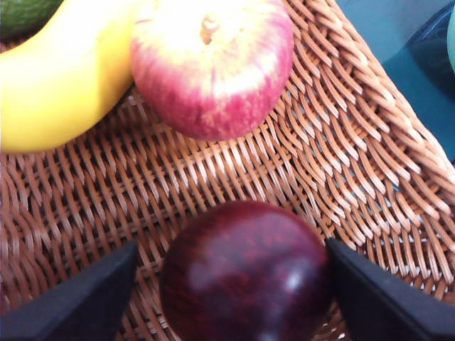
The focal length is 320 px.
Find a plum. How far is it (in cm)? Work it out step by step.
Location: (245, 278)
Edge pixels: (161, 270), (329, 270)
Size in the image = 329 - 161 = 168 px
True size ~ 5.7 cm
Depth = focal length * true size / size in the image = 320 * 5.7 / 168 = 10.9 cm
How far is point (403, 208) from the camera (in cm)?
14.0
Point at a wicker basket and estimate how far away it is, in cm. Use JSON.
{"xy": [370, 163], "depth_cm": 14.7}
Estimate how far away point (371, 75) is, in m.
0.138
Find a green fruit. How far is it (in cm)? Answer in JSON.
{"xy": [21, 11], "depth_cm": 14.7}
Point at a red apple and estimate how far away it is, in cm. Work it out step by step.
Location: (214, 64)
Edge pixels: (132, 70), (291, 70)
Size in the image = 291 - 132 = 159 px
True size ~ 6.3 cm
Depth = focal length * true size / size in the image = 320 * 6.3 / 159 = 12.7 cm
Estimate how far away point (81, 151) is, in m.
0.165
